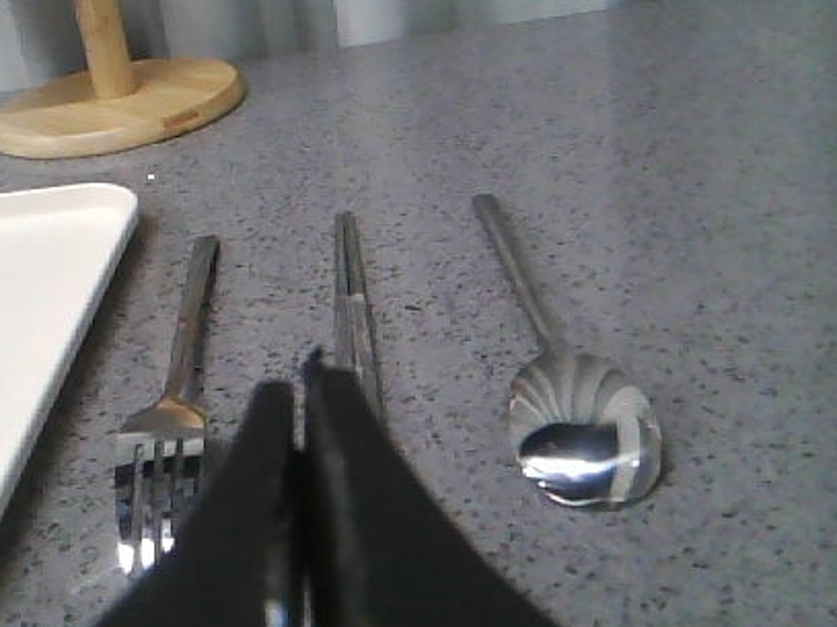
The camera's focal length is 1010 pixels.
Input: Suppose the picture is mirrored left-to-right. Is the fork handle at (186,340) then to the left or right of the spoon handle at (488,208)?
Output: Right
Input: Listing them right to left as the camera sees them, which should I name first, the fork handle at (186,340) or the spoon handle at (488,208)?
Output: The spoon handle
